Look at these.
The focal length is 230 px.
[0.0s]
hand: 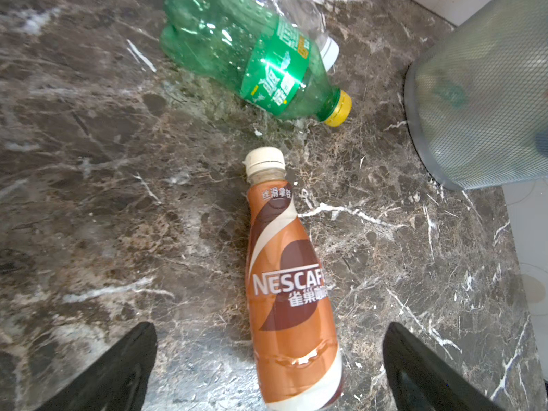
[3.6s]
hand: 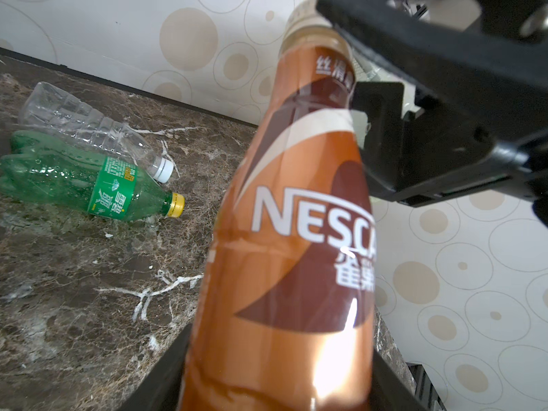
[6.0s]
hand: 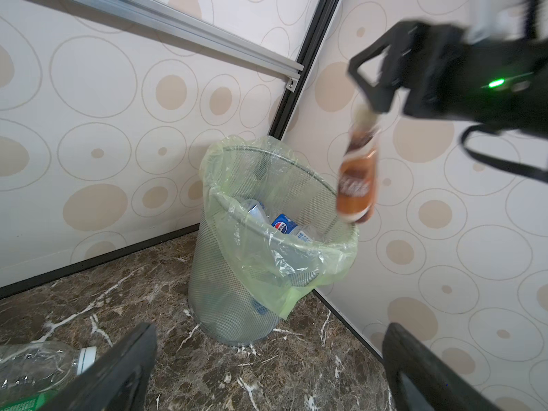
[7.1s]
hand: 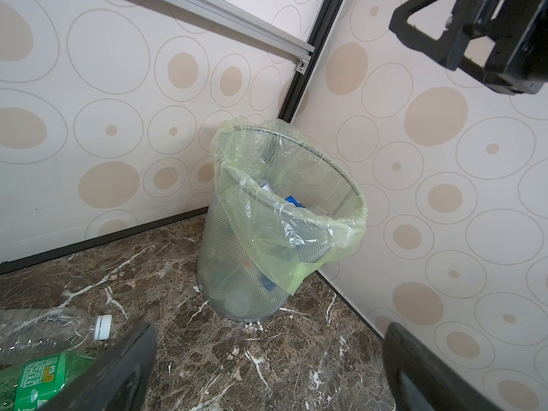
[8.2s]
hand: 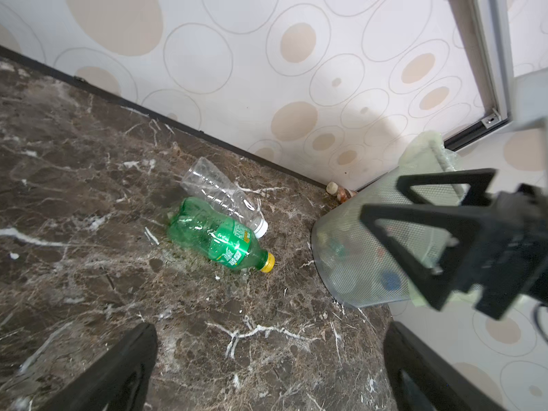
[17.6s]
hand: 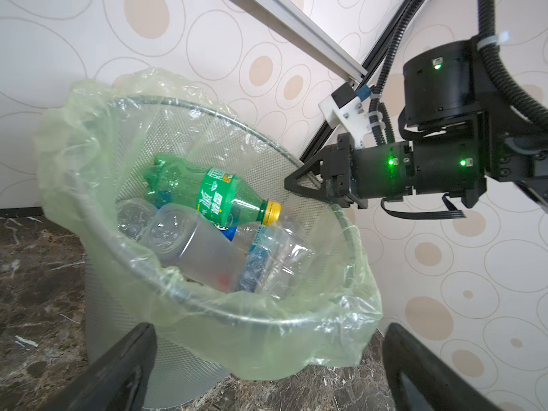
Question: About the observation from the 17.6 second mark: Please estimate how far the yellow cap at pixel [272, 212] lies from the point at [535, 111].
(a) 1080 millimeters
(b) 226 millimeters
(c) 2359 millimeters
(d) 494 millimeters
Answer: b

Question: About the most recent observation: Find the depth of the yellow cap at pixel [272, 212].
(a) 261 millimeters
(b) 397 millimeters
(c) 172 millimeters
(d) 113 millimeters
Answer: a

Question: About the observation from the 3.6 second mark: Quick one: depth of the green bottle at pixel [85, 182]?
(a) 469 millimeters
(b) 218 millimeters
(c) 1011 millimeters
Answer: b

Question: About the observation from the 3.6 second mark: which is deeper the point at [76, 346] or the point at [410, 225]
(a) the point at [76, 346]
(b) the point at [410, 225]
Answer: b

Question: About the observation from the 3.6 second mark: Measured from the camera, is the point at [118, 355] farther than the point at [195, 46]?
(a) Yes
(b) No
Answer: b

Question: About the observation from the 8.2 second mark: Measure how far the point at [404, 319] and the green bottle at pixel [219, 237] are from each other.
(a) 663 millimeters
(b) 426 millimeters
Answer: a

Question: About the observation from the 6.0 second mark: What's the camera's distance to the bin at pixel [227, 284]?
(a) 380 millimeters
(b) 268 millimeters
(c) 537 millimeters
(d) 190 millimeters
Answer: a

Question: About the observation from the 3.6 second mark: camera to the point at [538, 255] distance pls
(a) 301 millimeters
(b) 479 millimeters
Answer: b

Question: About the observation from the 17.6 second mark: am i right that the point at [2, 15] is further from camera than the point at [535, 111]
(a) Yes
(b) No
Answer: a

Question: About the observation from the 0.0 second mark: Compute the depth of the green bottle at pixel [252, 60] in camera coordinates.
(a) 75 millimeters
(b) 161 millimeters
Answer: b

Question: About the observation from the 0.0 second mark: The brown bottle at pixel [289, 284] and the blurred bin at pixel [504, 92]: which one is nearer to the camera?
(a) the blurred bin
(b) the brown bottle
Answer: b

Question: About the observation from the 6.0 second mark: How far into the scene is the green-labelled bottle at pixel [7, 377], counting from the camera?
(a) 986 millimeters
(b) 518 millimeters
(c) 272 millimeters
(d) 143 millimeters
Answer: c

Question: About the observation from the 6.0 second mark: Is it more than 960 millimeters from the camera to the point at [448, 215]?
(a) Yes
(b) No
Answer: b

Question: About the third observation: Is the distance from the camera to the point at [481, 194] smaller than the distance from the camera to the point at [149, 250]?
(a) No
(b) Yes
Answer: b

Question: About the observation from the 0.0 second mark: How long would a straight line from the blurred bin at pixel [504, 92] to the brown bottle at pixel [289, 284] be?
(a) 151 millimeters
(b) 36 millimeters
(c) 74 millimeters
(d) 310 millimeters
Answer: d

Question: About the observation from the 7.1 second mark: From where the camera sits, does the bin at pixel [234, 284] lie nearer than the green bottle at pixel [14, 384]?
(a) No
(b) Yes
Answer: a

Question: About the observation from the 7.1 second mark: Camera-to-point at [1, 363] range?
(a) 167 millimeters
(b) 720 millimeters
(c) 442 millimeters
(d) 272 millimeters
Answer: d

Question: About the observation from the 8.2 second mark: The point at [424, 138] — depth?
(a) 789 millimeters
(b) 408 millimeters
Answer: b

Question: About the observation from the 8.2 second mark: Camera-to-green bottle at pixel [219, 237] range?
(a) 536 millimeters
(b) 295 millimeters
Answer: b

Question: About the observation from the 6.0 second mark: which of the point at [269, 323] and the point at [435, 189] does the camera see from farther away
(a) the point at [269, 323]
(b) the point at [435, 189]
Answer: b

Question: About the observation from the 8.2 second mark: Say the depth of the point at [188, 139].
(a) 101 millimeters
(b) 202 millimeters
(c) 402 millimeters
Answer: c

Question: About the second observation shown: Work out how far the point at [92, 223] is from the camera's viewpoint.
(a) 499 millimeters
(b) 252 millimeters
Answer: b

